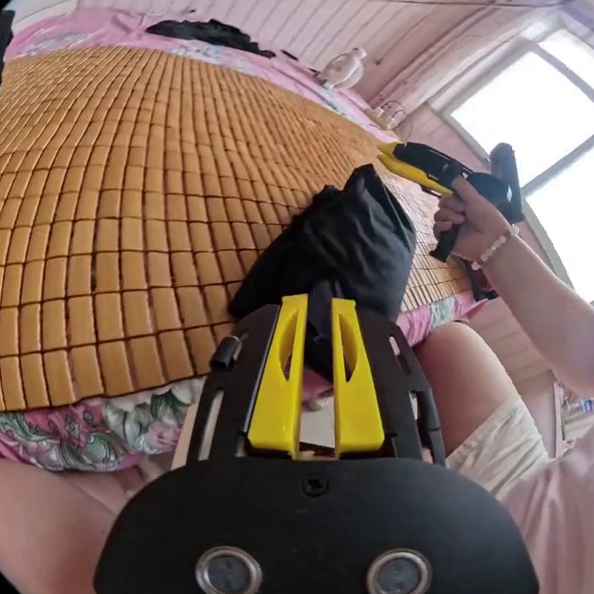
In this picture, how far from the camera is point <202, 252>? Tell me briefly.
About 30 cm.
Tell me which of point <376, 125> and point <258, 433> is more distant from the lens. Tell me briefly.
point <376, 125>
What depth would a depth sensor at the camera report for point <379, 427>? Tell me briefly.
Close to 6 cm.
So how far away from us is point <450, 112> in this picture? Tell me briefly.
Depth: 183 cm.
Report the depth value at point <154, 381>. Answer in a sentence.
Point <154, 381> sits about 20 cm away.
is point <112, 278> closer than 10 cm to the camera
No.
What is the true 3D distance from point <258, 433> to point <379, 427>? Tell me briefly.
Estimated: 4 cm.
